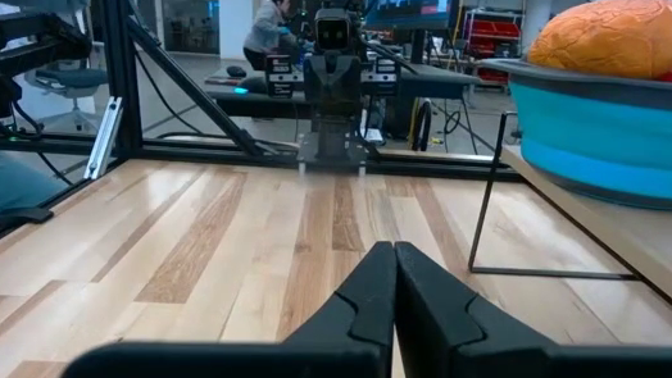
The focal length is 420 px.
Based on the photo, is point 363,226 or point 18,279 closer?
point 18,279

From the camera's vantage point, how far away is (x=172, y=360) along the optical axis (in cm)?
3.6

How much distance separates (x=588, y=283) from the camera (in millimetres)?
448

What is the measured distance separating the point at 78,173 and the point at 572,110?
70.2cm

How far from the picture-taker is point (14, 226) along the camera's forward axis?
19.45 inches

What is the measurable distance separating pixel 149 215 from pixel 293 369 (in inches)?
21.79

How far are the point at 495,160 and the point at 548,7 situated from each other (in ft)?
15.061

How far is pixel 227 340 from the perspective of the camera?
0.339 meters

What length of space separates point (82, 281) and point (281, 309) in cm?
19.1

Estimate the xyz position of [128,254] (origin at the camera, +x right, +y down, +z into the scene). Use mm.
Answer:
(-218, 69, 450)

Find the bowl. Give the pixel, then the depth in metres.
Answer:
(636, 136), 0.231 metres

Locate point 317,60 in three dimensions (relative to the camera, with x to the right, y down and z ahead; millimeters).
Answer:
(-23, -164, 535)

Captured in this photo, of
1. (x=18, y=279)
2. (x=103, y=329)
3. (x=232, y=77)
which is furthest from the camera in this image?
(x=232, y=77)

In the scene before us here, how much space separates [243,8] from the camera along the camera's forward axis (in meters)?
4.156

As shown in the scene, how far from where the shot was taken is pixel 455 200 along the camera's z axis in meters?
0.660

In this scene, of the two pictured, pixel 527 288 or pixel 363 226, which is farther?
pixel 363 226

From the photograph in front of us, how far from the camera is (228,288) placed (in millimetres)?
404

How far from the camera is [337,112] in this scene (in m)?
0.726
